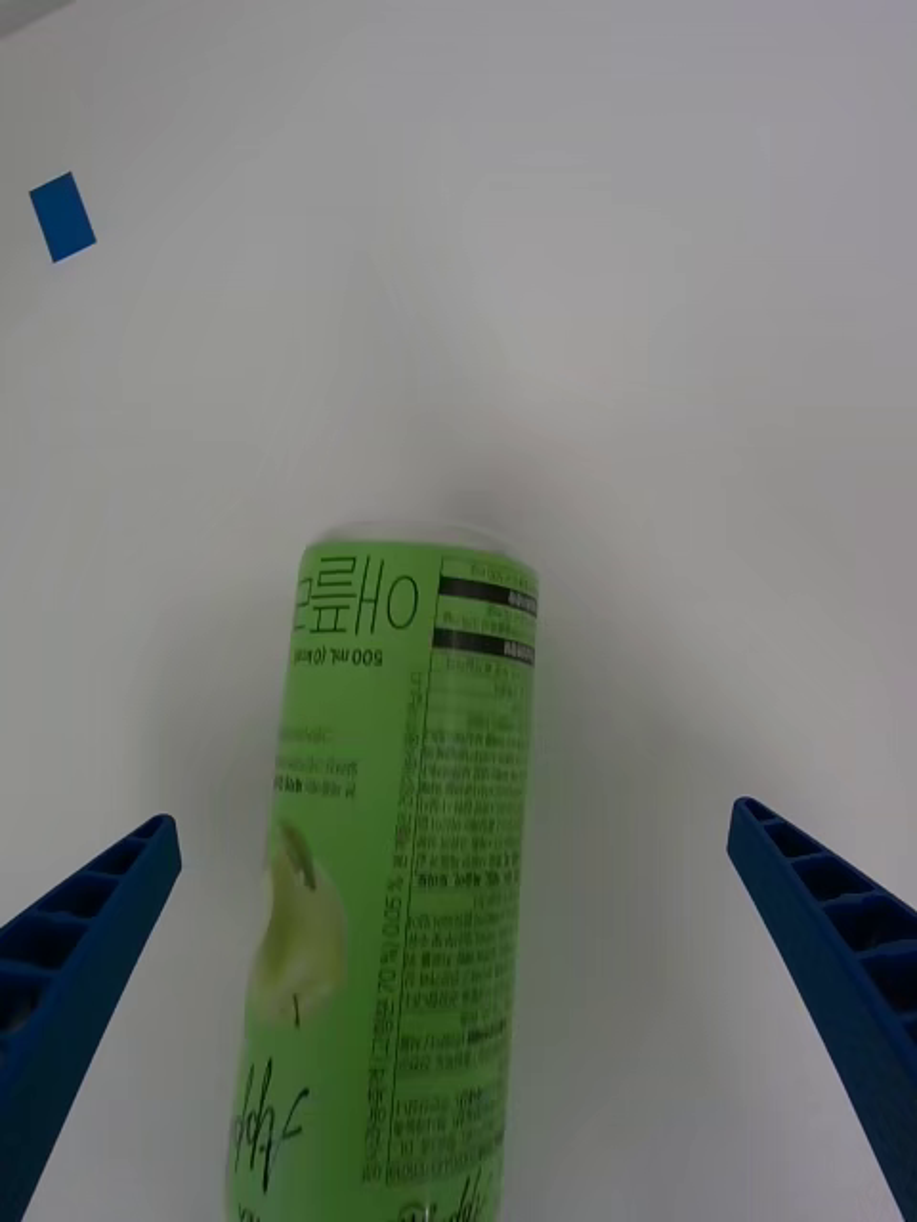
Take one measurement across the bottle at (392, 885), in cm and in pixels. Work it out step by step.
Real size ≈ 5.8 cm
Edges: (268, 877), (518, 894)
Size in the image = √((518 − 268)² + (894 − 877)²) = 251 px
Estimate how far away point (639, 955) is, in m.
0.20
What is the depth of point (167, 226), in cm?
28.6
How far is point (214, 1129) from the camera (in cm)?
21.0
